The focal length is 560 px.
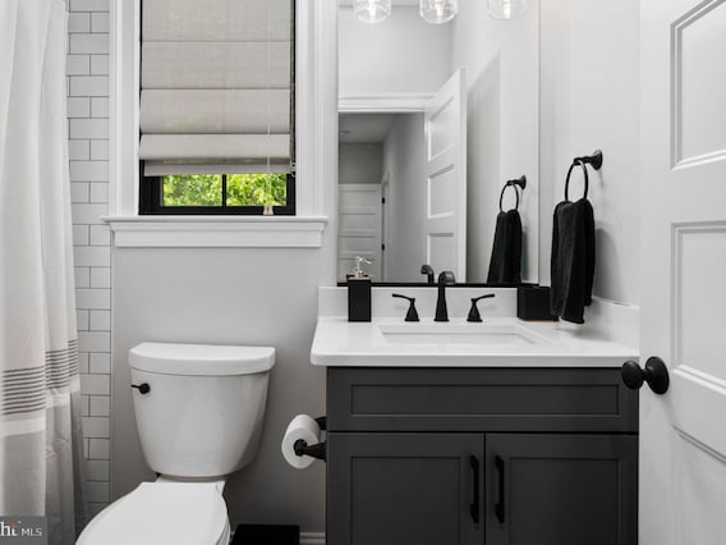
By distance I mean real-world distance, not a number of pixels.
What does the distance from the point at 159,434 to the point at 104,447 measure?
0.41 meters

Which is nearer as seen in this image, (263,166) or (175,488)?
(175,488)

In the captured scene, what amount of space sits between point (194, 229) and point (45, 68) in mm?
648

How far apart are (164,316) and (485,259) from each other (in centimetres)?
114

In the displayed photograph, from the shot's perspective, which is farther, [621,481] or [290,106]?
[290,106]

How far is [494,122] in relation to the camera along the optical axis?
6.24ft

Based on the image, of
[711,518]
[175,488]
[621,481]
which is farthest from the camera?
[175,488]

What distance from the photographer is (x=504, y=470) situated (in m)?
1.23

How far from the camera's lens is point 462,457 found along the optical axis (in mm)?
1229

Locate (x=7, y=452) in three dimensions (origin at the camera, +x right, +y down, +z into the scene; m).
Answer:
(-0.93, 0.47, 1.48)

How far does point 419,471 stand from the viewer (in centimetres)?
123

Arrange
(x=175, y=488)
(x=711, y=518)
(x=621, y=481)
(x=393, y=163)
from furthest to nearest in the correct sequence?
1. (x=393, y=163)
2. (x=175, y=488)
3. (x=621, y=481)
4. (x=711, y=518)

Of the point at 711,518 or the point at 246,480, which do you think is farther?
the point at 246,480

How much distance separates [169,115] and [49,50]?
40cm

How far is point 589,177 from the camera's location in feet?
5.42

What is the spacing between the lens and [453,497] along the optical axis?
1.23m

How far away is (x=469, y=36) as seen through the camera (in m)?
1.90

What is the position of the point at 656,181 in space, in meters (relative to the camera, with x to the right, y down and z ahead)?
(0.55, -0.17, 1.04)

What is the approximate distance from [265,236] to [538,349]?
1043 mm

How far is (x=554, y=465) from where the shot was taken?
48.4 inches

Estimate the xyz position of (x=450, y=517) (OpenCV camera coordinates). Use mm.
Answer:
(192, 538, 1227)

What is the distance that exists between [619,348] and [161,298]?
1469 millimetres

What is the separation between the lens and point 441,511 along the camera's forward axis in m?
1.23
